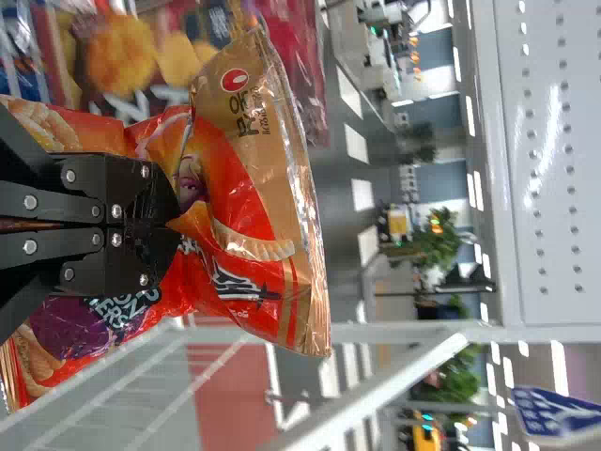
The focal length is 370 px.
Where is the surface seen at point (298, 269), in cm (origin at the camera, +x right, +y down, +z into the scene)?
(-0.3, 2.0, 15.8)

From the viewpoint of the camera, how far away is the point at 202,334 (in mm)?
421

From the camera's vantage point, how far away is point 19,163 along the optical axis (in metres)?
0.106

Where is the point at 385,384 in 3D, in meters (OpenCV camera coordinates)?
(0.056, 0.113, 0.256)

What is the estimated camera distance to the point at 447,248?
690.7cm

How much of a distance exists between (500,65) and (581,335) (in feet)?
0.762

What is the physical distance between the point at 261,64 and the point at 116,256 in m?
0.099

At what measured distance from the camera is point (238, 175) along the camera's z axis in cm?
15.7

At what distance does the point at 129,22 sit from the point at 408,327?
0.361m

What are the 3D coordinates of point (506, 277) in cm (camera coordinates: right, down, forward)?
(17.2, 4.6, 31.3)

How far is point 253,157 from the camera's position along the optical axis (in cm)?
15.7

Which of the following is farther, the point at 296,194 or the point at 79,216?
the point at 296,194

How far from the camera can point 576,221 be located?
0.293m

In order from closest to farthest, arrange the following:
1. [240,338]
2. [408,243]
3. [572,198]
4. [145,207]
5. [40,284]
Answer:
1. [40,284]
2. [145,207]
3. [572,198]
4. [240,338]
5. [408,243]

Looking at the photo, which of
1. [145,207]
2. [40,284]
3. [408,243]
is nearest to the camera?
[40,284]

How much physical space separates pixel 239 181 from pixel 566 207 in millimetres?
273

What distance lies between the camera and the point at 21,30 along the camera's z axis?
333mm

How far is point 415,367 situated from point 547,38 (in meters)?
0.270

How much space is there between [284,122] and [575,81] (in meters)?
0.252

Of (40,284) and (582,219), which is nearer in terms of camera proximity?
(40,284)

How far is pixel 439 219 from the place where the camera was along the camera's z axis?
23.581 feet

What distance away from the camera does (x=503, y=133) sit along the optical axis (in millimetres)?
297

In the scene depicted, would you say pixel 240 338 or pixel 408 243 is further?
pixel 408 243
